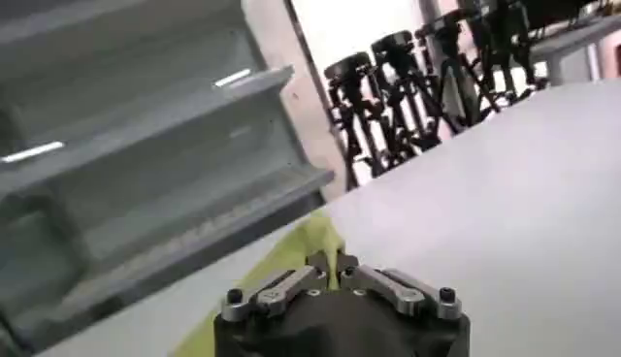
(1) How far is the spot at (98,38) from where the picture was taken? Reply in plain English.
Solution: Roughly 102.7 cm from the viewpoint.
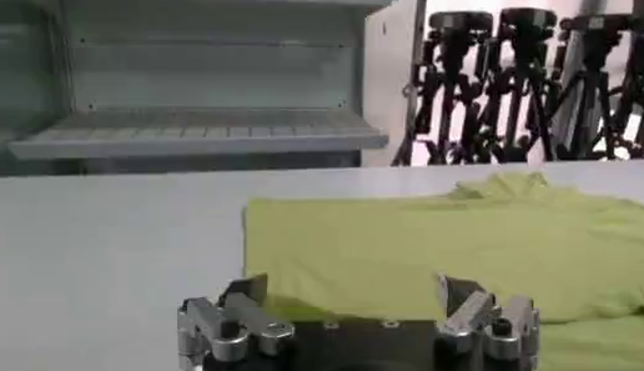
(2) How far is the spot at (635,69) from where the picture was taken? Reply in plain English.
Solution: Roughly 124.3 cm from the viewpoint.
